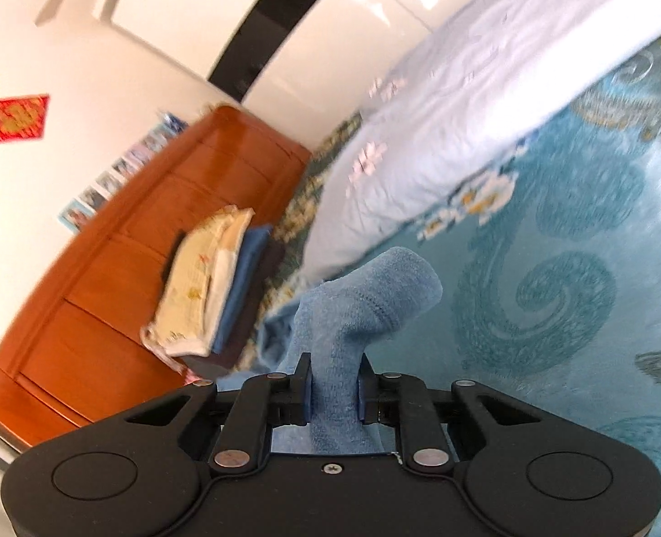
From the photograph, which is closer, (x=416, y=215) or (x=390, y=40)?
(x=416, y=215)

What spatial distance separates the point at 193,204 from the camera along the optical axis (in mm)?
1169

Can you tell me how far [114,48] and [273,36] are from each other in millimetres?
1048

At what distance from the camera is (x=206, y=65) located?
172.6 centimetres

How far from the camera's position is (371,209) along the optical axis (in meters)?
0.511

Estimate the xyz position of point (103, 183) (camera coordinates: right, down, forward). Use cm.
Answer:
(-94.3, -35.7, 114.8)

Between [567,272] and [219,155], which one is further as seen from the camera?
[219,155]

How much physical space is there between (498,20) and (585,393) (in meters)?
0.758

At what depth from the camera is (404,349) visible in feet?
1.117

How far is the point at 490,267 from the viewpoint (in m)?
0.306

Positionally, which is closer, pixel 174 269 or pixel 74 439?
pixel 74 439

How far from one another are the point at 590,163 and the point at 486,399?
11.87 inches

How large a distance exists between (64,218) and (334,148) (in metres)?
1.145

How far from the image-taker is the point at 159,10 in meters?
1.452

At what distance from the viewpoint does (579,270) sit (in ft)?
0.685

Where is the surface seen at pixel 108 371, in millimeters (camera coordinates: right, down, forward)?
(-591, 268, 734)

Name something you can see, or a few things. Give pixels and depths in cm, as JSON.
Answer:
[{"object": "pale quilt", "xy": [443, 110], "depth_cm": 46.0}]

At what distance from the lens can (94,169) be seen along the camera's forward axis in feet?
3.756
